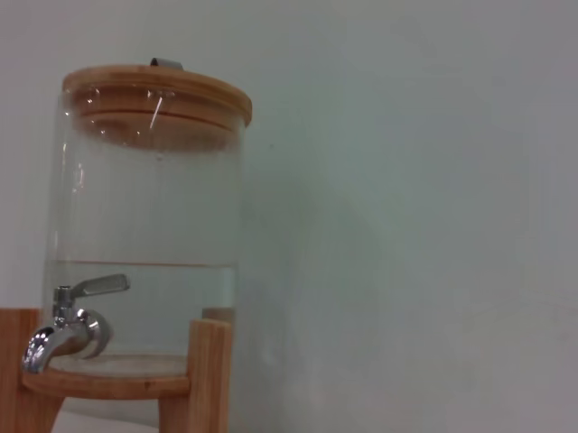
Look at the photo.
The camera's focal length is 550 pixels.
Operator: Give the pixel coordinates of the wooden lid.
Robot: [155, 82]
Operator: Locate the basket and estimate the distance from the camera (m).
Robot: basket not visible
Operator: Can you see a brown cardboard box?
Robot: no
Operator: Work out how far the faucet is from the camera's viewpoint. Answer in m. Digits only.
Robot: 0.355
